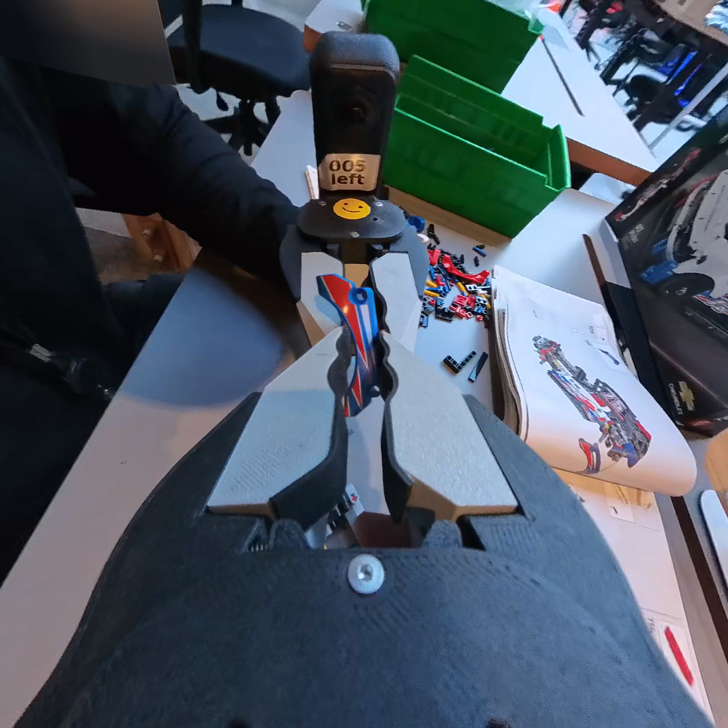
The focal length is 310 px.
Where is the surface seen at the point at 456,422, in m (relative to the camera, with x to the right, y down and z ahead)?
(0.026, 0.016, 0.085)

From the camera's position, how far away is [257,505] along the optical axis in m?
0.06

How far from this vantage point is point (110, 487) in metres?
0.23

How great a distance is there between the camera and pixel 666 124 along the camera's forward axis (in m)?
2.55

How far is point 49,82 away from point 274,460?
0.35 meters

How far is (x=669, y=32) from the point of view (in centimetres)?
203.5

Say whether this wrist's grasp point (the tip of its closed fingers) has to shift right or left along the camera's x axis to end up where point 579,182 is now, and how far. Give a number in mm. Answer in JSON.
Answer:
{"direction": "right", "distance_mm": 490}

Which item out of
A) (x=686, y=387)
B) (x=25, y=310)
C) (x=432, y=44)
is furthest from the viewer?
(x=432, y=44)

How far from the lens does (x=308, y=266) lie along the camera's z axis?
0.18 meters

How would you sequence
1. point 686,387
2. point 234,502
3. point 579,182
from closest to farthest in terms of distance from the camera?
1. point 234,502
2. point 686,387
3. point 579,182

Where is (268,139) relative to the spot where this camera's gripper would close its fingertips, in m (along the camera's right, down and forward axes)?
(-0.147, -0.334, 0.320)

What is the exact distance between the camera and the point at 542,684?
0.129 feet

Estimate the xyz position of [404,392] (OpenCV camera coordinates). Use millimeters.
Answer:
(13, 9, 97)

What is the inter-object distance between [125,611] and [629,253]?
76.4 cm

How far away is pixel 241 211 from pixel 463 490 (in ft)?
1.08

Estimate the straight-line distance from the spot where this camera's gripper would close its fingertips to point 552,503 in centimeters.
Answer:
10.6

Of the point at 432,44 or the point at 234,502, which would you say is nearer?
the point at 234,502

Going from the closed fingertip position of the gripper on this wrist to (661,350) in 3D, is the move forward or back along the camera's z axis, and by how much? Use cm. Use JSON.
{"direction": "forward", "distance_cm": 29.4}

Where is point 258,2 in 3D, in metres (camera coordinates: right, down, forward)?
(-0.821, -2.803, 2.366)

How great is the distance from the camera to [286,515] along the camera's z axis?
6.4 cm

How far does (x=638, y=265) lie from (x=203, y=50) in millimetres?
1316

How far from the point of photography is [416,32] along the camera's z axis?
1.664 ft

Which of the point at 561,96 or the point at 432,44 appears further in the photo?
the point at 561,96

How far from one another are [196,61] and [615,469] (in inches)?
56.11

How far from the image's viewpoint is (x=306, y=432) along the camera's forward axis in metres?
0.08

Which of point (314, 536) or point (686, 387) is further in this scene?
point (686, 387)

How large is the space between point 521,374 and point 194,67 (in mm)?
1296
